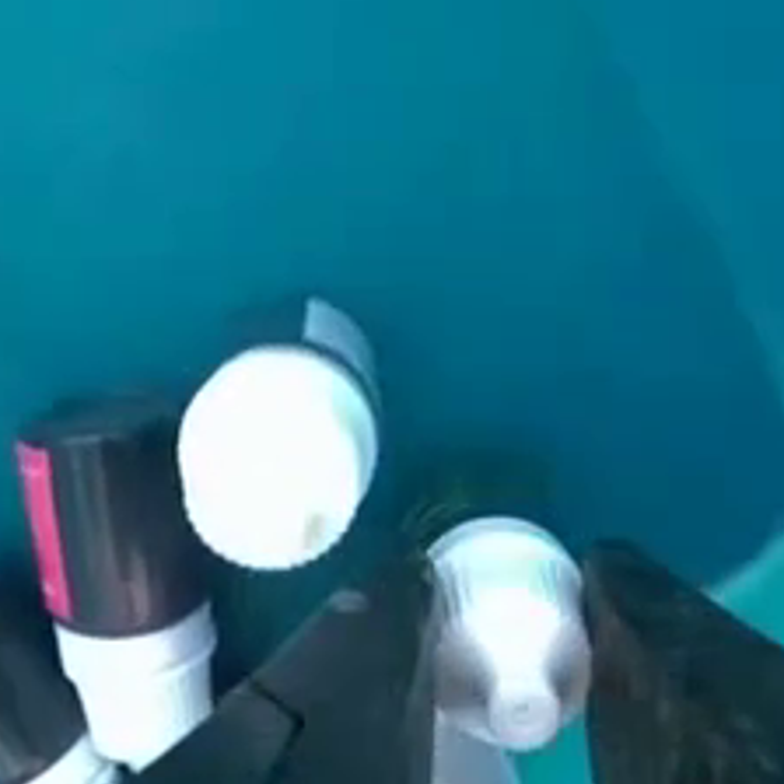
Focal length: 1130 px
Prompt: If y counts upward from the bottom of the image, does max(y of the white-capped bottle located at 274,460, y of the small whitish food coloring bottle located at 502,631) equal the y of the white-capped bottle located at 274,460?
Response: Yes

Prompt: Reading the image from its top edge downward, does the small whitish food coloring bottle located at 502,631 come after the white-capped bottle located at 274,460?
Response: Yes

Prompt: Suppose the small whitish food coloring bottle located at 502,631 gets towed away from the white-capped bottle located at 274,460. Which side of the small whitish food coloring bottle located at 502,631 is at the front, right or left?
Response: Right

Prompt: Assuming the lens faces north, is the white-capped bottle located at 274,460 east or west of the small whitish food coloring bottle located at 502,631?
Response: West

